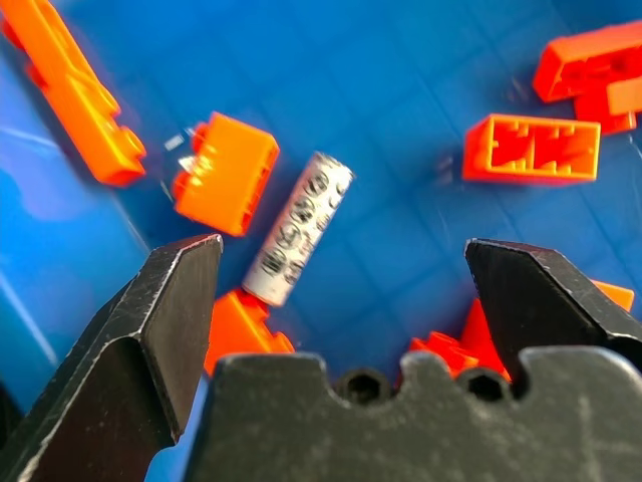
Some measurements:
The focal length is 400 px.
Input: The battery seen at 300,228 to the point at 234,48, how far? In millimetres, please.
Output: The straight-line distance between the battery seen at 300,228 and the point at 234,48 is 74 millimetres.
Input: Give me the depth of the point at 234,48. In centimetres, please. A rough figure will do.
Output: Looking through the camera, the point at 234,48 is about 15 centimetres away.
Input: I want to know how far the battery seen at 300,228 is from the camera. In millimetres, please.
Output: The battery seen at 300,228 has a depth from the camera of 130 millimetres.
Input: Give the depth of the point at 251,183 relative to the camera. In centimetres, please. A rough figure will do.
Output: The camera is separated from the point at 251,183 by 12 centimetres.
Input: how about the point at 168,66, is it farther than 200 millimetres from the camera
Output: No
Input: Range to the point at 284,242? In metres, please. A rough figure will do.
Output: Relative to the camera, the point at 284,242 sits at a depth of 0.13 metres.
